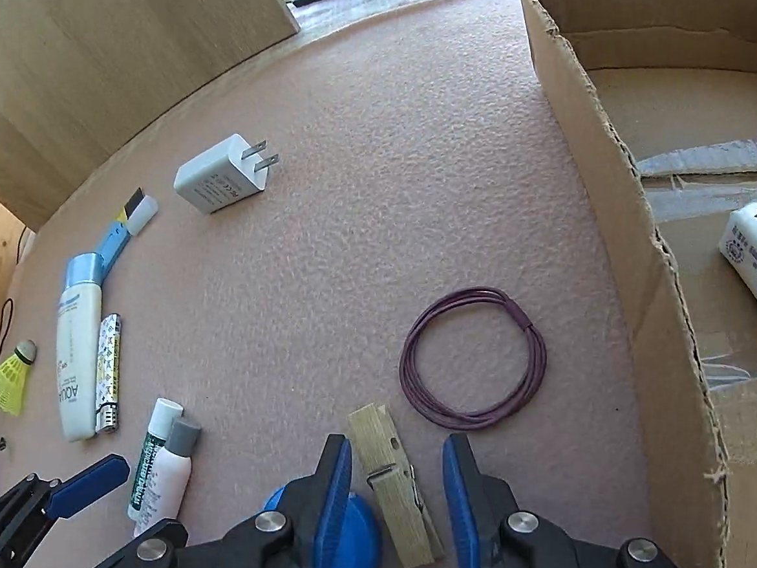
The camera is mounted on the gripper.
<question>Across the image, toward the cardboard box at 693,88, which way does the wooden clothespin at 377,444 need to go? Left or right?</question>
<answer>right</answer>
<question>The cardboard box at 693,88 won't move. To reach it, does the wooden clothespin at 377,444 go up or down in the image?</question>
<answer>up</answer>
